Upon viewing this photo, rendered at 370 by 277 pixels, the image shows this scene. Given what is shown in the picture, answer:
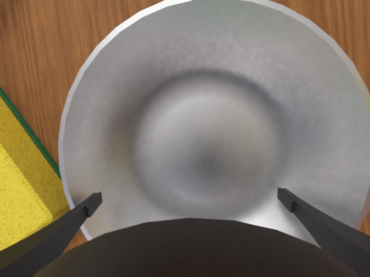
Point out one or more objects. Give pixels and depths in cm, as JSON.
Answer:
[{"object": "bowl", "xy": [216, 120], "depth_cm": 14.8}]

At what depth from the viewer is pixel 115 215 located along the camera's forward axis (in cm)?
14.4

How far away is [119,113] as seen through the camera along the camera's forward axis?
5.73 inches

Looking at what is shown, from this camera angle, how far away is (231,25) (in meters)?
0.122

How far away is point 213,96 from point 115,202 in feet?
0.325

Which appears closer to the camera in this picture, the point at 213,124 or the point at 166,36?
the point at 166,36

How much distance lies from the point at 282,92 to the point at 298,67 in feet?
0.055

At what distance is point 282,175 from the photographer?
0.471 feet

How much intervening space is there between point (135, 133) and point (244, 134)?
7.6 cm

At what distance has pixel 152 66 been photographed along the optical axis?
13.9 cm

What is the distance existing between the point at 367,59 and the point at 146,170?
16.5 centimetres

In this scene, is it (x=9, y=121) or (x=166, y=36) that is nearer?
(x=166, y=36)

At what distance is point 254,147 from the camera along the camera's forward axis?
0.480 ft

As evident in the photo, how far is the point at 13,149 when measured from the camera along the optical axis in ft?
0.464

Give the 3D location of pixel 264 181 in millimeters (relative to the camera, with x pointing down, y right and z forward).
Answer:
(30, 55, 147)

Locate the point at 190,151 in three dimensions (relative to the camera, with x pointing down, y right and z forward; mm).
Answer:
(9, 4, 151)

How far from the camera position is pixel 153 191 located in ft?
0.513
